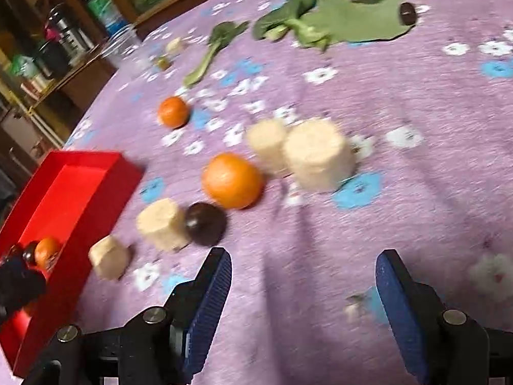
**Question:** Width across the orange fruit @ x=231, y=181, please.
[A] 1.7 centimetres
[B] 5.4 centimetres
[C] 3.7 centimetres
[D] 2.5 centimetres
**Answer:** C

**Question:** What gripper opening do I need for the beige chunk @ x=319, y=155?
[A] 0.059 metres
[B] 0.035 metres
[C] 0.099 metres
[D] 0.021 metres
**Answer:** B

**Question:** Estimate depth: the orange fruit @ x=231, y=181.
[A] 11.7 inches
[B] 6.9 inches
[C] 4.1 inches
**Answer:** B

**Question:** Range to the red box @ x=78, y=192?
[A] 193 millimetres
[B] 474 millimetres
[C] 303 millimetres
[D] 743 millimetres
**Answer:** C

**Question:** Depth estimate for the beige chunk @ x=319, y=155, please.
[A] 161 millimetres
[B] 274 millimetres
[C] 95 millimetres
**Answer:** A

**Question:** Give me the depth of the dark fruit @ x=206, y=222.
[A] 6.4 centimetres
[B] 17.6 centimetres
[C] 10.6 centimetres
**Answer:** B

